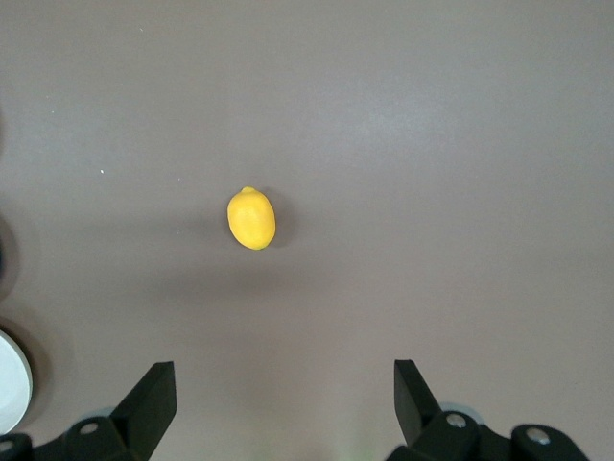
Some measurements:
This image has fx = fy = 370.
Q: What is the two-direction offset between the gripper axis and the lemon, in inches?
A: 2.6 left; 1.9 up
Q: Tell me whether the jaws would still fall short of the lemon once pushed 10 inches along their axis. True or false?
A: true
